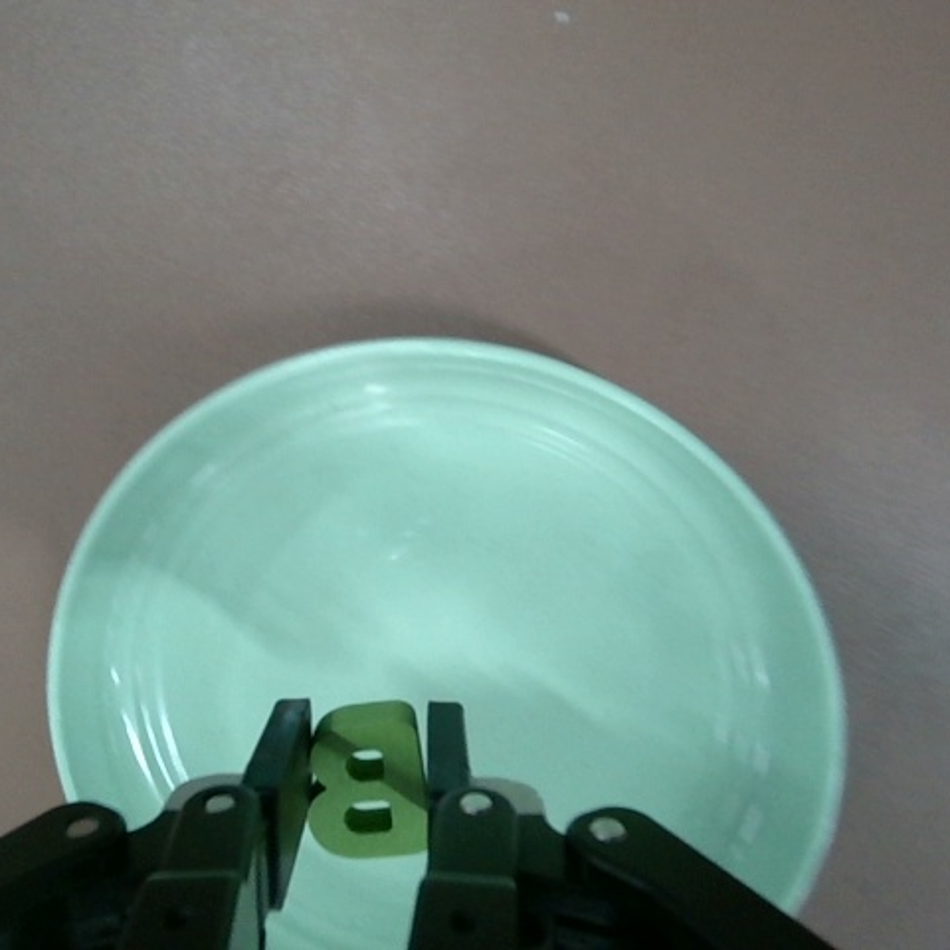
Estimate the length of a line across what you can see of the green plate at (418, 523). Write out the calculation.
Actual size ≈ 18.4 cm
Edges: (74, 554), (832, 652)
Size in pixels = √((832 − 74)² + (652 − 554)²) = 764 px
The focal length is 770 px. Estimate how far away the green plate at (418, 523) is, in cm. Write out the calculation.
Distance = focal length × actual size ÷ size in pixels = 770 × 18.4 ÷ 764 = 18.5 cm
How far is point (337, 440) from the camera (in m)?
0.20
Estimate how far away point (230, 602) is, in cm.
21.3
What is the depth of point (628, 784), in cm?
20.9
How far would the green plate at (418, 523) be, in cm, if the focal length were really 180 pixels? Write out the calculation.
Distance = focal length × actual size ÷ size in pixels = 180 × 18.4 ÷ 764 = 4.3 cm
